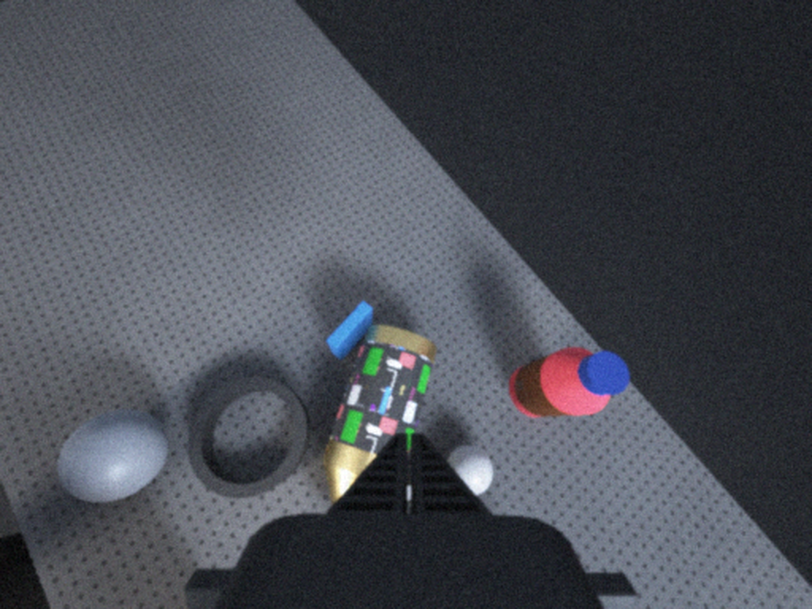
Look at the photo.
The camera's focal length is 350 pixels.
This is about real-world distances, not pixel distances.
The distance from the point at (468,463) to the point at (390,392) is 91 millimeters.
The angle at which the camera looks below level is 70 deg.
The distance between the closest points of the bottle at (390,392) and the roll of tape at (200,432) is 20 millimeters.
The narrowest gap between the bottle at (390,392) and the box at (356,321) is 5 millimeters.
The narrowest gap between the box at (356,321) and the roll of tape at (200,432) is 50 millimeters.
